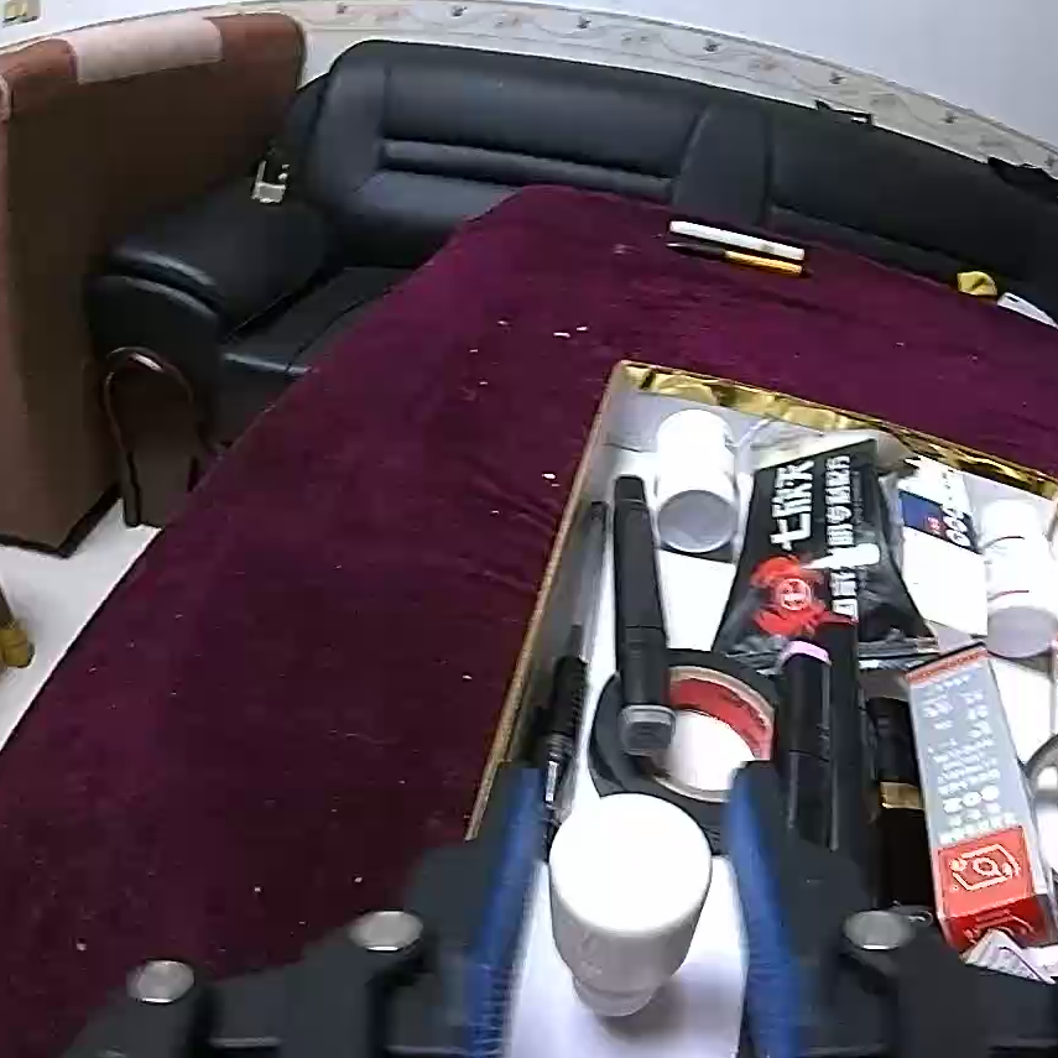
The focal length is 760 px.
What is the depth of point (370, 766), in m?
0.189
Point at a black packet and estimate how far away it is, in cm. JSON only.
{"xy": [817, 504], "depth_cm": 25.5}
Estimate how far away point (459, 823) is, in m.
0.183
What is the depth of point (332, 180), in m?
1.278
